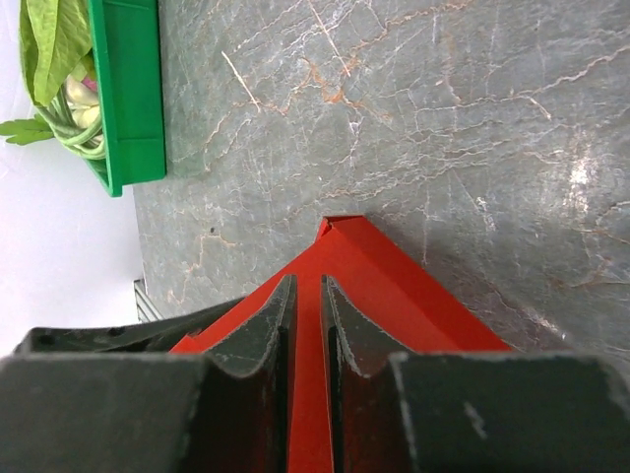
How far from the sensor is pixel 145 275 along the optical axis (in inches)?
24.38

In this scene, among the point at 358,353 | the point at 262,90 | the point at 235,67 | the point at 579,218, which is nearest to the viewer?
the point at 358,353

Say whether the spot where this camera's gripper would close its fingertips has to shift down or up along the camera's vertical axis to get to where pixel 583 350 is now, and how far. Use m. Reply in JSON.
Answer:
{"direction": "down", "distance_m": 0.019}

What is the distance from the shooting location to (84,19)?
0.343 metres

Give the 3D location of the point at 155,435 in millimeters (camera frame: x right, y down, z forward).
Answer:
(-12, 16, 30)

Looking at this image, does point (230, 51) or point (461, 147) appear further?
point (230, 51)

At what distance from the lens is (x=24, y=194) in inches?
22.05

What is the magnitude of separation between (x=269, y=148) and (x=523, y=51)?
0.164 meters

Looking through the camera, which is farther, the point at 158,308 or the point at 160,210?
the point at 158,308

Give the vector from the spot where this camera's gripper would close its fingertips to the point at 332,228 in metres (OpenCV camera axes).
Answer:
(0.011, -0.022, 0.027)

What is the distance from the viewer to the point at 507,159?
0.438ft

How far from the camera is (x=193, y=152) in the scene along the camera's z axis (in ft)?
1.197

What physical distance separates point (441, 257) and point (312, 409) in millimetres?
80

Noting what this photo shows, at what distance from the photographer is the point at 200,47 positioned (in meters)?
0.314

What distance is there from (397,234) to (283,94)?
0.376 ft

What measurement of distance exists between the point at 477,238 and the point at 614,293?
4.6 cm

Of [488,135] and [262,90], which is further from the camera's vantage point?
[262,90]

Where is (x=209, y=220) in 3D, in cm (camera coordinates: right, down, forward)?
(-9.8, -1.6, 36.2)

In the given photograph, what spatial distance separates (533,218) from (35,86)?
1.353 ft

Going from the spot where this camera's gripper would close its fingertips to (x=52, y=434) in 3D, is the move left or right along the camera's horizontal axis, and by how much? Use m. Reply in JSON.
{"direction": "left", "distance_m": 0.018}

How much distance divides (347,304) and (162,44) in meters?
0.377

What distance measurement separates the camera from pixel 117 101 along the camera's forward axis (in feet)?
1.227

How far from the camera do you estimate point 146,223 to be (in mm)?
555

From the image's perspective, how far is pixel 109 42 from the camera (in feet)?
1.156

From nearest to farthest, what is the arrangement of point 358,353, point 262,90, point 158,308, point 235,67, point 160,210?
1. point 358,353
2. point 262,90
3. point 235,67
4. point 160,210
5. point 158,308

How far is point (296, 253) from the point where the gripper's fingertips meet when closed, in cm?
10.2

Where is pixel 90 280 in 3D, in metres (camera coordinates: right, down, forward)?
(-0.380, 0.074, 0.649)
